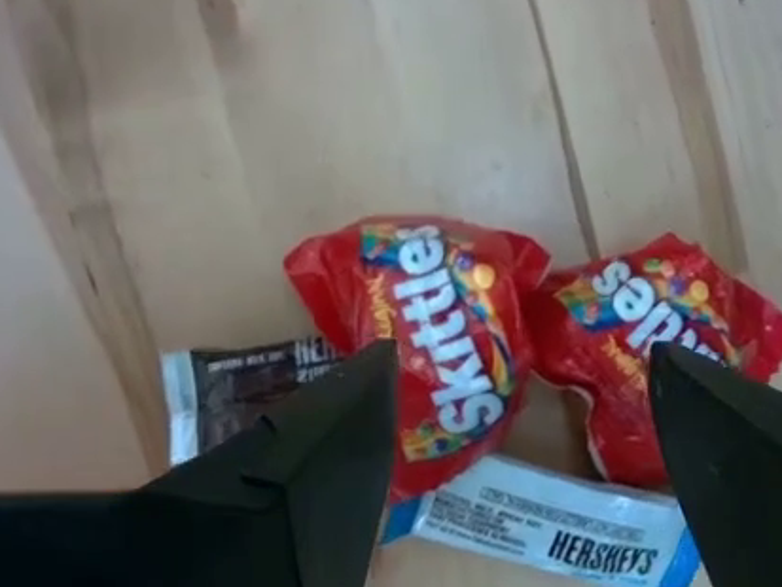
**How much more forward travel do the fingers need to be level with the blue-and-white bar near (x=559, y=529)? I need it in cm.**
2.8 centimeters along the approach axis.

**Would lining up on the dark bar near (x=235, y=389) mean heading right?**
no

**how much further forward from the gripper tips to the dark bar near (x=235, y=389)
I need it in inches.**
1.4 inches in the pointing direction.

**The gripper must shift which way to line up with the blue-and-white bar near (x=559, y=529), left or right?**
Right, that's it.

